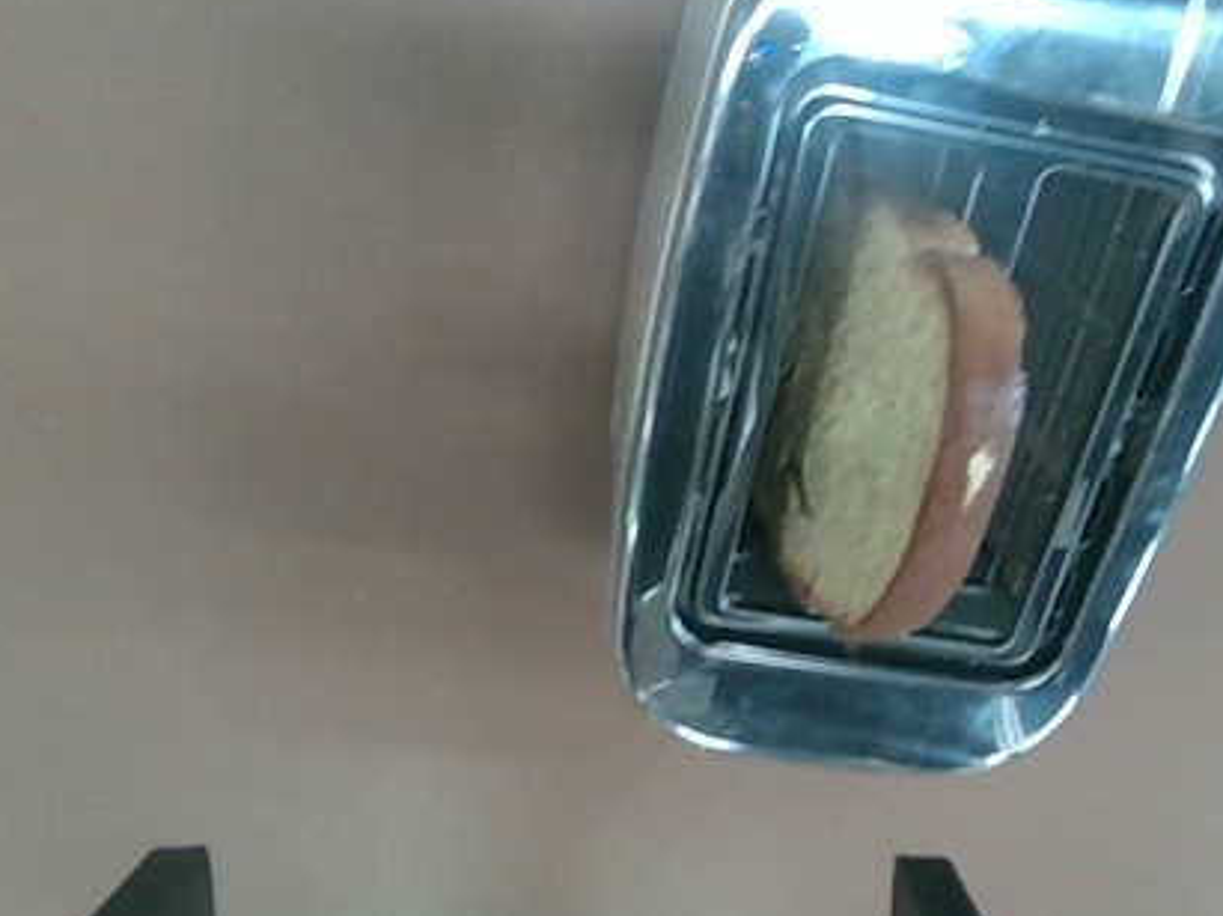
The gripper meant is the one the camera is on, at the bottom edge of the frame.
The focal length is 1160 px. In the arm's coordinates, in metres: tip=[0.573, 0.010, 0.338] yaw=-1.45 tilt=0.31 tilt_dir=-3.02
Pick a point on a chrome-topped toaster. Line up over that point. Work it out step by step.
Chrome-topped toaster: pixel (709, 337)
Spot straight below the gripper: (603, 264)
Gap right in the picture: about 0.031 m
Gap up in the picture: about 0.026 m (measured parallel to the ground, though from here the point appears below the landing spot)
Picture right, in the arm's axes = (cos(yaw), sin(yaw)) = (cos(-1.45), sin(-1.45)) = (0.121, -0.993)
Picture up, in the arm's axes = (-sin(yaw), cos(yaw)) = (0.993, 0.121)
Move = gap right * picture right + gap up * picture up = 0.031 * (0.121, -0.993) + 0.026 * (0.993, 0.121) = (0.030, -0.028) m
Target = tip + move = (0.573, 0.010) + (0.030, -0.028) = (0.603, -0.018) m
Distance to move = sqrt(0.030^2 + (-0.028)^2) = 0.041 m
Lined up already (within 0.02 m)? 0.041 >= 0.02, so no
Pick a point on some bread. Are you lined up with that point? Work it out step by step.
Bread: pixel (891, 444)
Spot straight below the gripper: (603, 264)
Gap right in the picture: about 0.072 m
Gap up in the picture: about 0.012 m (measured parallel to the ground, though from here the point appears below the landing spot)
Picture right, in the arm's axes = (cos(yaw), sin(yaw)) = (cos(-1.45), sin(-1.45)) = (0.121, -0.993)
Picture up, in the arm's axes = (-sin(yaw), cos(yaw)) = (0.993, 0.121)
Move = gap right * picture right + gap up * picture up = 0.072 * (0.121, -0.993) + 0.012 * (0.993, 0.121) = (0.021, -0.070) m
Target = tip + move = (0.573, 0.010) + (0.021, -0.070) = (0.594, -0.060) m
Distance to move = sqrt(0.021^2 + (-0.070)^2) = 0.073 m
Lined up (within 0.02 m)? 0.073 >= 0.02, so no
